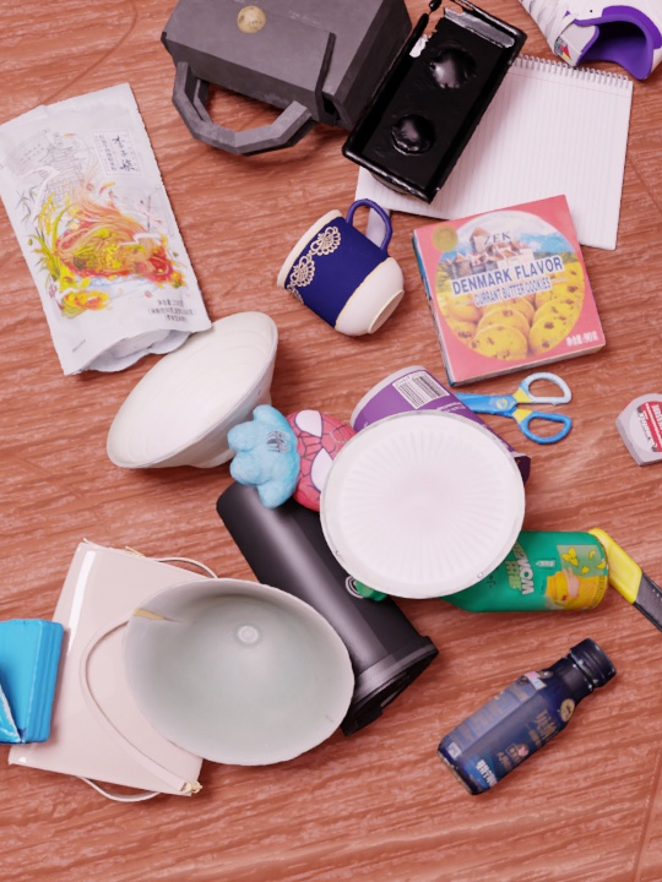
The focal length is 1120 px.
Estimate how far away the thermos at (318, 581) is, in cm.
92.7
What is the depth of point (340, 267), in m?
0.947
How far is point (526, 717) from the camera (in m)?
0.904
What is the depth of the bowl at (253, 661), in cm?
86.4
